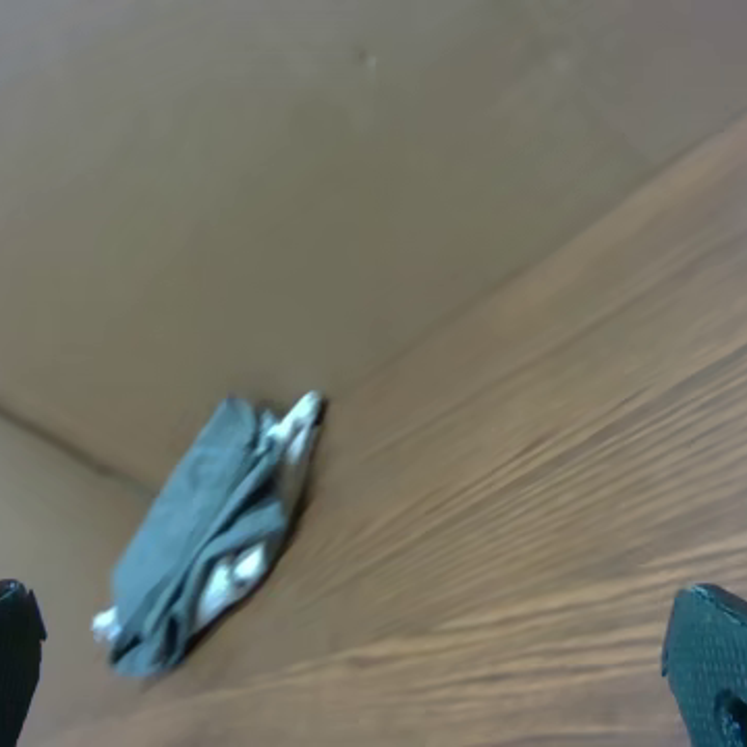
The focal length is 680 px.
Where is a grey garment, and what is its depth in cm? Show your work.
Location: (218, 511)
Endpoints: (123, 672), (272, 440)
Span in pixels = √((272 − 123)² + (672 − 440)²) = 276 px
True span ≈ 27.9 cm
Depth = focal length × true span / span in pixels = 680 × 27.9 / 276 = 68.7 cm
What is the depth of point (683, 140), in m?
0.532
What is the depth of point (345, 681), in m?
0.431
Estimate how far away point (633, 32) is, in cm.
49.1
